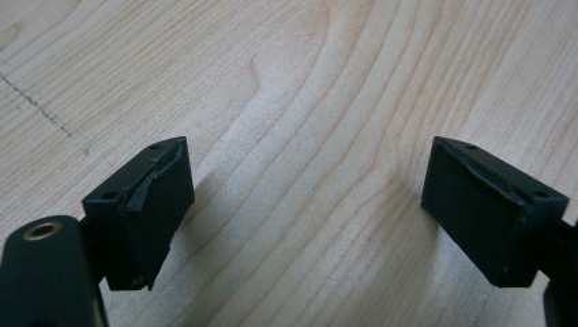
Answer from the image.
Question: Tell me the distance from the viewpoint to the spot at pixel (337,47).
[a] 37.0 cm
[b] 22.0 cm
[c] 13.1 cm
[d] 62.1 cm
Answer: c

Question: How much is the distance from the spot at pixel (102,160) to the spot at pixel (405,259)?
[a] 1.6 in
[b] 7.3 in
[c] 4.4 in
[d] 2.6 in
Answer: c

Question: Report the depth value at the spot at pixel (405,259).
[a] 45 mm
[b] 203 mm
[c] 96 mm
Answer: c

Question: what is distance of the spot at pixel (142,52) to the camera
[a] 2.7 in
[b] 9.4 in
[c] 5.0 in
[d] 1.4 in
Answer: c

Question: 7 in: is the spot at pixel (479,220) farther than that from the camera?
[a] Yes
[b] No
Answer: b

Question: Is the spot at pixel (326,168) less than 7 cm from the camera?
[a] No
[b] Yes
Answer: a

